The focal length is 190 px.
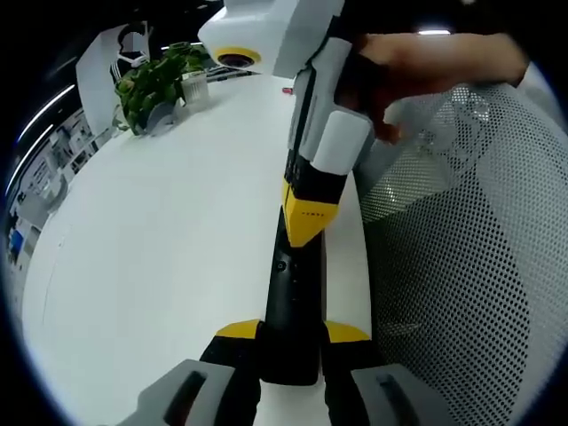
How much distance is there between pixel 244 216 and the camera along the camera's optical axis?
0.187m

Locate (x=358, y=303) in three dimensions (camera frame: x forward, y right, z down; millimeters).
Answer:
(132, 51, 59)

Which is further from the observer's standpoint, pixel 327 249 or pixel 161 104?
pixel 161 104

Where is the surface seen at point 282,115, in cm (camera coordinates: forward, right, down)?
(36.8, -2.5, -25.0)

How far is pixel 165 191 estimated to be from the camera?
21.9cm

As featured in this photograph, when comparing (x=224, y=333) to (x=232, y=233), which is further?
(x=232, y=233)

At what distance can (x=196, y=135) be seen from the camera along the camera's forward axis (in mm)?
332

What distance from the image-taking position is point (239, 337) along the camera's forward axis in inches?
3.26

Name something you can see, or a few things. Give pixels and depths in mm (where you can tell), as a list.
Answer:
- potted plant [146, 84]
- small white cup [192, 89]: 401 mm

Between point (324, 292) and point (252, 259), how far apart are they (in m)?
0.066

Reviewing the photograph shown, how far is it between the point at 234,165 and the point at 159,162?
7.03 inches

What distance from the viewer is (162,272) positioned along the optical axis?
147 millimetres

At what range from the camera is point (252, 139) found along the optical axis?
0.293 metres

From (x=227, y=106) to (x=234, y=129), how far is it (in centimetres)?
23.3

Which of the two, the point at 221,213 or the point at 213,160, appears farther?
the point at 213,160

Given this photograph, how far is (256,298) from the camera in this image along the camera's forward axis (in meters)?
0.137

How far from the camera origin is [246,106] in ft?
1.431

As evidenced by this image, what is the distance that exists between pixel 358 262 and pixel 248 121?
36.5cm
